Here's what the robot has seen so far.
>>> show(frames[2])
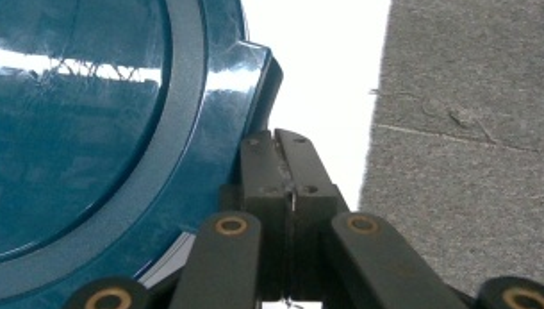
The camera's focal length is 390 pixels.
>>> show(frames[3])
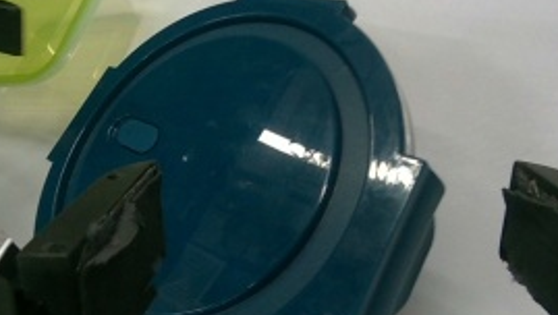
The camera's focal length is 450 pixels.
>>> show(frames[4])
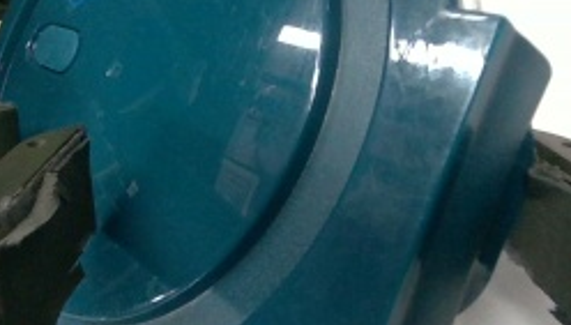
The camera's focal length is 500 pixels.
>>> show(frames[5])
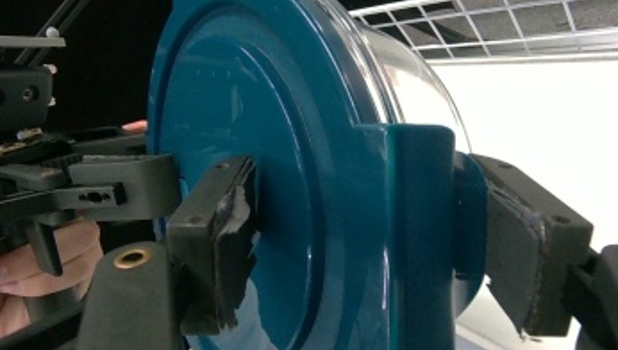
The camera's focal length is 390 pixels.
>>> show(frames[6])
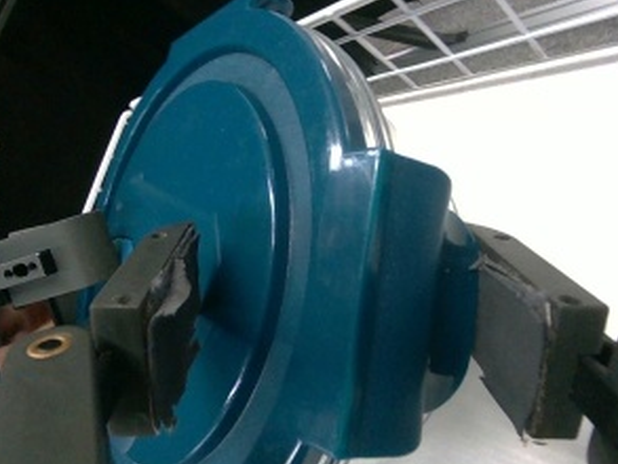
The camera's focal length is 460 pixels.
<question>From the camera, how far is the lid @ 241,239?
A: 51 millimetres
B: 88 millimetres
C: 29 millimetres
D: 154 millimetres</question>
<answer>B: 88 millimetres</answer>
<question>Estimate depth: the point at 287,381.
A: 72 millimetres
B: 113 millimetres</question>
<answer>A: 72 millimetres</answer>
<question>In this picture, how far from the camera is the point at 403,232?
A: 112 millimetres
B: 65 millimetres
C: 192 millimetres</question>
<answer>B: 65 millimetres</answer>
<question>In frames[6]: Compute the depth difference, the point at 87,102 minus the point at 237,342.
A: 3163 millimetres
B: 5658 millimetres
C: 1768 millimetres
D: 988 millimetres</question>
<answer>D: 988 millimetres</answer>
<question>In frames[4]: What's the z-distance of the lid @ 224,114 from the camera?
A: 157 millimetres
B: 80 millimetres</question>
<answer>B: 80 millimetres</answer>
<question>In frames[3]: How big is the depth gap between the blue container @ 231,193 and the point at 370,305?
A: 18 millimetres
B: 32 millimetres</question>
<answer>B: 32 millimetres</answer>
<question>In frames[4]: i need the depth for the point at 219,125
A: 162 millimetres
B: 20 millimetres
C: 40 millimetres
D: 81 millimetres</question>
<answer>D: 81 millimetres</answer>
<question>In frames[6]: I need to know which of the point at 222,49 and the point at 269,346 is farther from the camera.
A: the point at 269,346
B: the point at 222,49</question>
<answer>B: the point at 222,49</answer>
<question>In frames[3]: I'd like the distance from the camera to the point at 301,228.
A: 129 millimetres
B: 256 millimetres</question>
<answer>A: 129 millimetres</answer>
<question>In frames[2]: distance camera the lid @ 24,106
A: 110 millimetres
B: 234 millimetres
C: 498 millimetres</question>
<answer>A: 110 millimetres</answer>
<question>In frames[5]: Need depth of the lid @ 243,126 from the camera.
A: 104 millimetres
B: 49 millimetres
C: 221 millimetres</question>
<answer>A: 104 millimetres</answer>
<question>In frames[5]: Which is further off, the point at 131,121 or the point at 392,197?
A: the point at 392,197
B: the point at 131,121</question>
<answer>B: the point at 131,121</answer>
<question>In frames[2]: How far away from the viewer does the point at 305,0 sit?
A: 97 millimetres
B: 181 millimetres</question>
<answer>B: 181 millimetres</answer>
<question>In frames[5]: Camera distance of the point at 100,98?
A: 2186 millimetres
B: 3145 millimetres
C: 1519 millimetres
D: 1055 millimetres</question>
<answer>D: 1055 millimetres</answer>
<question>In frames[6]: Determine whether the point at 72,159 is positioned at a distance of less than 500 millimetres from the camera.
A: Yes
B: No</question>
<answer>B: No</answer>
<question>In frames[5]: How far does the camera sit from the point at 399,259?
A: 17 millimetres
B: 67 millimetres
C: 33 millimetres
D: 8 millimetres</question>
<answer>B: 67 millimetres</answer>
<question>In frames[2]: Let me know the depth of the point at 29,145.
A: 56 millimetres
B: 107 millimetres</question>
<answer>B: 107 millimetres</answer>
